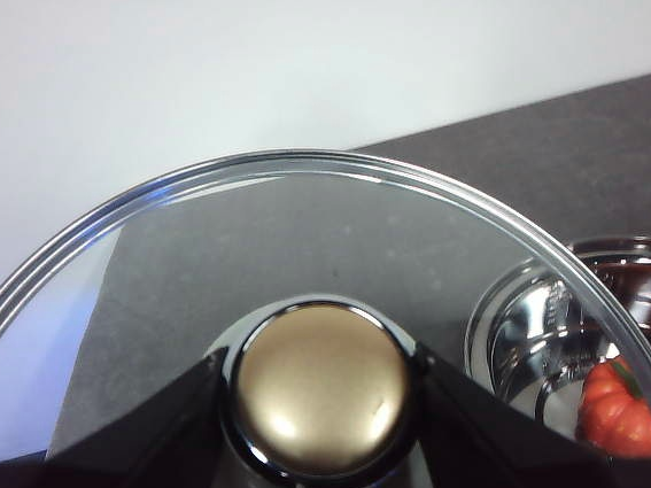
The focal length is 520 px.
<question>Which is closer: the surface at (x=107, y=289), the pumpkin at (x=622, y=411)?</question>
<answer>pumpkin at (x=622, y=411)</answer>
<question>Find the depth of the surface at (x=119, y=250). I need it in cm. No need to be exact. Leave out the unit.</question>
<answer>81</answer>
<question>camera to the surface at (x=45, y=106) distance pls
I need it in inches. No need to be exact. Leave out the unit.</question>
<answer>29</answer>
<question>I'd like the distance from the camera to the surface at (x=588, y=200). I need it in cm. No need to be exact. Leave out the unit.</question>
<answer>66</answer>
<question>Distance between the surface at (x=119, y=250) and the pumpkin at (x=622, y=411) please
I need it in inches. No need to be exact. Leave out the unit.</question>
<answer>28</answer>
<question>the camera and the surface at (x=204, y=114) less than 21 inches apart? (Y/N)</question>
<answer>N</answer>
